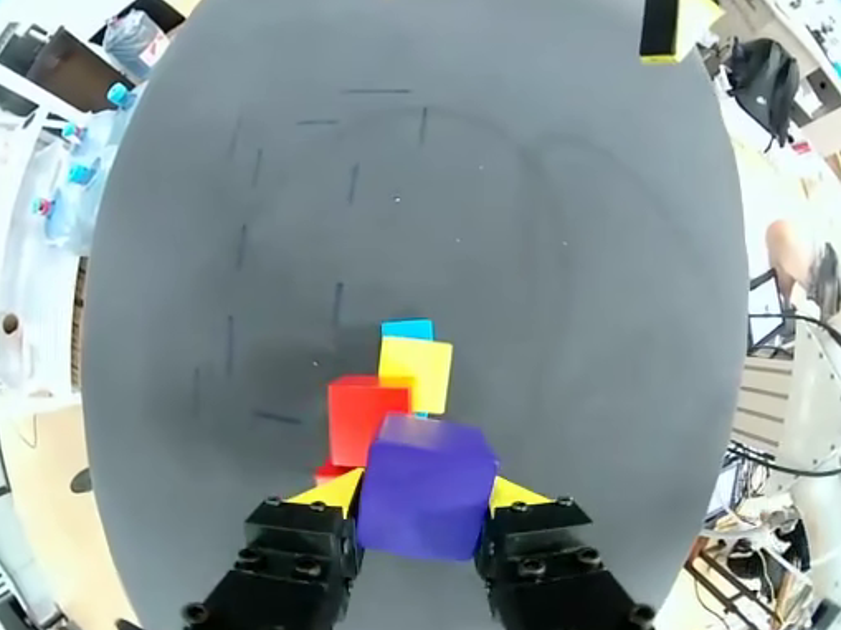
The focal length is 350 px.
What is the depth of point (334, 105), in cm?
23.2
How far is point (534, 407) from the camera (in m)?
0.24
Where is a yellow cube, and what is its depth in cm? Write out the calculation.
Location: (422, 359)
Edge pixels: (379, 371), (448, 379)
Apparent size = √((448 - 379)² + (379 - 371)²) = 69 px
Actual size ≈ 3.0 cm
Distance = focal length × actual size / apparent size = 350 × 3.0 / 69 = 15.2 cm
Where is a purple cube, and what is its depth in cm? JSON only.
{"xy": [432, 467], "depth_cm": 8.1}
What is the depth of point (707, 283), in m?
0.23
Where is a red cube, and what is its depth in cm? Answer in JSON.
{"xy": [359, 399], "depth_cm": 11.9}
